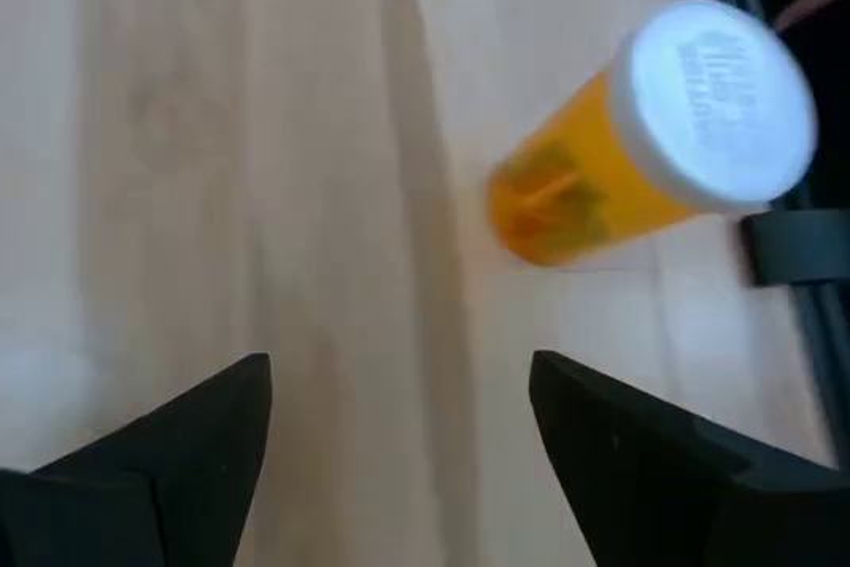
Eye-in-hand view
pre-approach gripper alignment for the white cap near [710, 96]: 58 mm right, 56 mm up
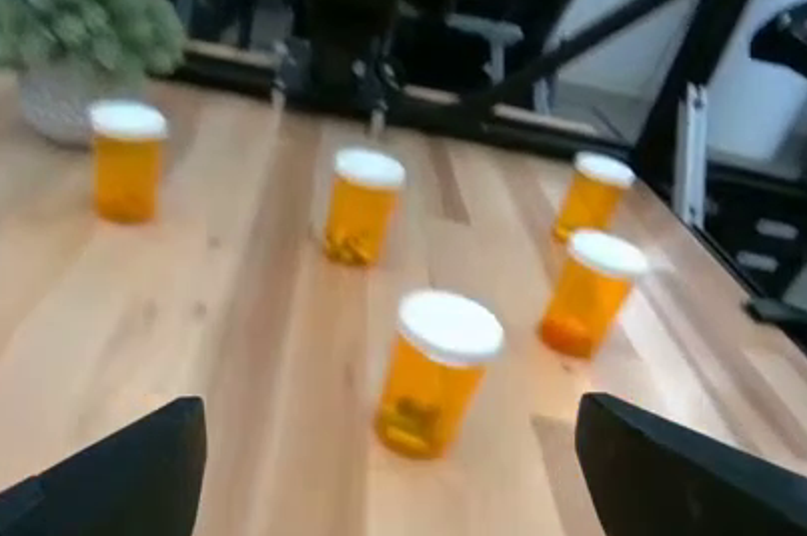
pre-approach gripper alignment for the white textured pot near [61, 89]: 211 mm left, 49 mm up
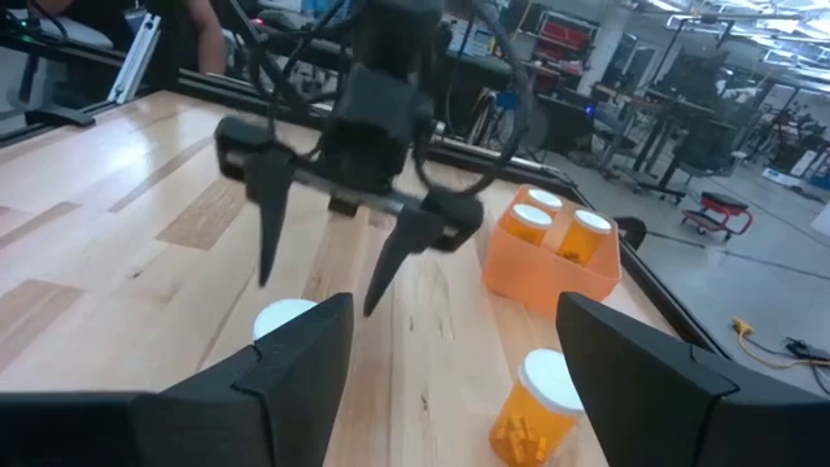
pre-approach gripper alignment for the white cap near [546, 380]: 66 mm right, 110 mm down
